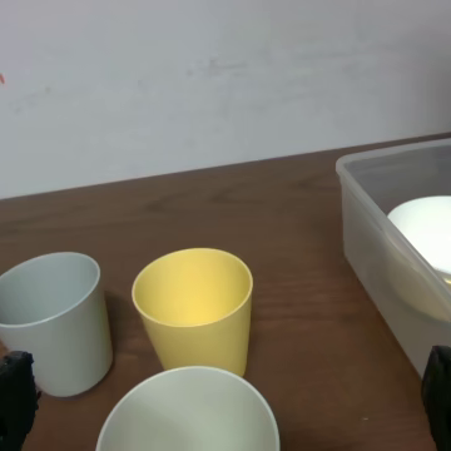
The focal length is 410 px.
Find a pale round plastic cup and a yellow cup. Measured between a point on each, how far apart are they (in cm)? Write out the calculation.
Pale round plastic cup: pixel (49, 302), depth ≈ 30.8 cm
Yellow cup: pixel (191, 290), depth ≈ 30.0 cm
Offset across the image ≈ 10.9 cm
Depth offset = 30.8 - 30.0 = 0.8 cm
Total distance = √(offset across the image² + depth offset²) = √(10.9² + 0.8²) = 10.9 cm
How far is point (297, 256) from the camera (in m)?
0.41
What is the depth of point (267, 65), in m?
0.53
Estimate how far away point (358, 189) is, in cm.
31.8
